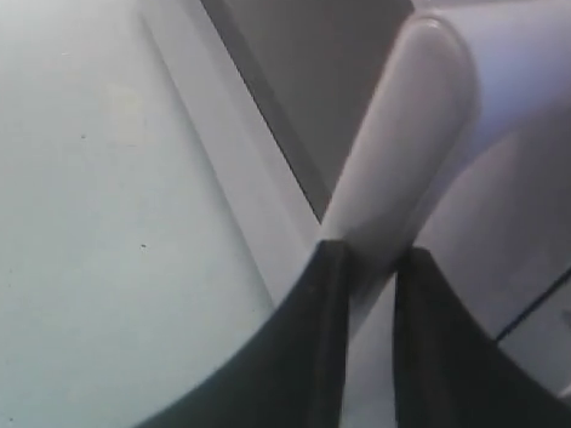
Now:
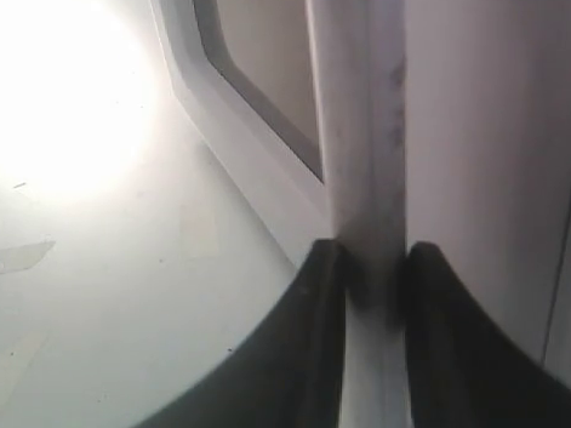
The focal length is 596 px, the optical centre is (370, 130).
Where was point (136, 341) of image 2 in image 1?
[111, 249]
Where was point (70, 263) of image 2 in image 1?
[47, 142]
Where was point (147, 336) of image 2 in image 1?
[123, 246]
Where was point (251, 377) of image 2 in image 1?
on the gripper
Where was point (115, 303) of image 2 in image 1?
[93, 201]
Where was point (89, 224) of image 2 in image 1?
[69, 98]
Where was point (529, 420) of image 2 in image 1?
on the gripper
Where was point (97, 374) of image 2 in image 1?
[70, 277]
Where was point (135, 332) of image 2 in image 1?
[111, 239]
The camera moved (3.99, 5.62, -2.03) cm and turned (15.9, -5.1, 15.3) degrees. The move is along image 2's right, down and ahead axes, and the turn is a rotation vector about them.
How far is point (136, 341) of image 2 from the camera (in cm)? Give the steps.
Match in image 1: (111, 249)
Lens distortion: small
With the camera's turn undone = (111, 249) rotated by (-15.9, 5.1, -15.3) degrees = (212, 493)
Parallax in y = 493 − 341 = 152 px
Pixels from centre = 493 − 130 = 363 px
Depth = (focal length × move down − pixels from centre × move ahead) / parallax = (596 × 5.62 − 363 × (-2.03)) / 152 = (3349.52 − (-736.89)) / 152 = 4086.41 / 152 = 26.9 cm
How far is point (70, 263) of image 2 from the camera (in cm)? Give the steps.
Match in image 1: (47, 142)
Lens distortion: small
With the camera's turn undone = (47, 142) rotated by (-15.9, 5.1, -15.3) degrees = (131, 388)
Parallax in y = 388 − 263 = 125 px
Pixels from centre = 388 − 130 = 258 px
Depth = (focal length × move down − pixels from centre × move ahead) / parallax = (596 × 5.62 − 258 × (-2.03)) / 125 = (3349.52 − (-523.74)) / 125 = 3873.26 / 125 = 31.0 cm
